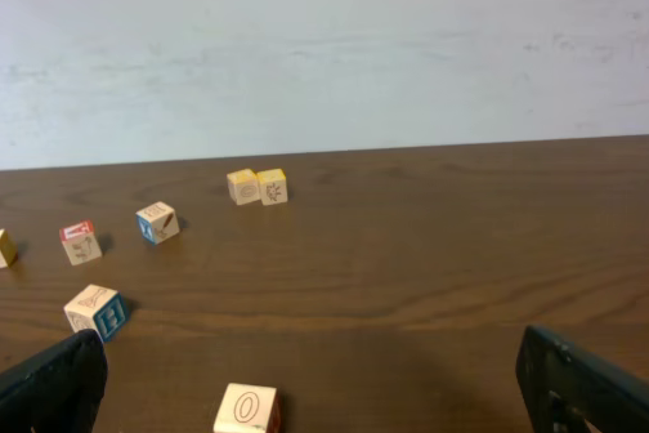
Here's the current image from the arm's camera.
Prompt: Given the gripper's current pointing direction, how far ahead of the fingertips is the blue-lettered block at 95,308 in cm?
Response: About 18.3 cm, forward only.

Prompt: how far left-right is the blue-lettered block at 95,308 relative to the hand
Report lengths in cm.
Response: Estimate: 15.8 cm to the left.

